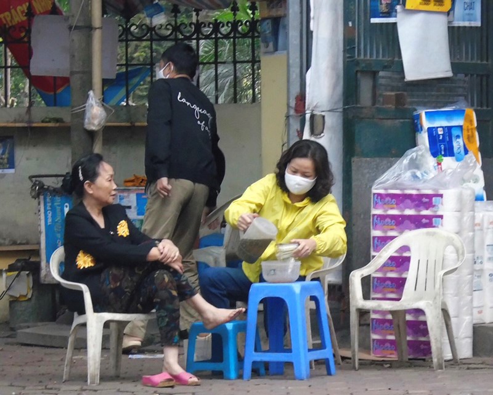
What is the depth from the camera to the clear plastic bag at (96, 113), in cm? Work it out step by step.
Edge pixels: (91, 90), (87, 130)
Real span parallel to the image plane ≈ 27.8 cm
Span in pixels = √((91 − 87)² + (130 − 90)²) = 40 px
Focal length ≈ 2030 px
Depth = focal length × real span / span in pixels = 2030 × 27.8 / 40 = 1410.8 cm
